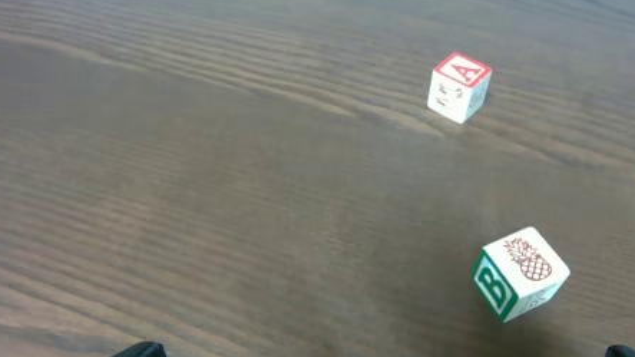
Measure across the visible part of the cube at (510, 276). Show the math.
Real size: about 3.8 cm
Edges: (484, 294), (551, 250)
Size in pixels = sqrt((551 - 484)^2 + (294 - 250)^2) = 80 px
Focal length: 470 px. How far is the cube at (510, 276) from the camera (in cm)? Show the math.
Distance from the camera = focal length * real size / size in pixels = 470 * 3.8 / 80 = 22.3 cm
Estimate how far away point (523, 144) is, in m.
0.309
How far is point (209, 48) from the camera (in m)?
0.353
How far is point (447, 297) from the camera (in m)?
0.235
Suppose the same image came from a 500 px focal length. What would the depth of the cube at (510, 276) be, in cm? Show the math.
Distance from the camera = focal length * real size / size in pixels = 500 * 3.8 / 80 = 23.8 cm
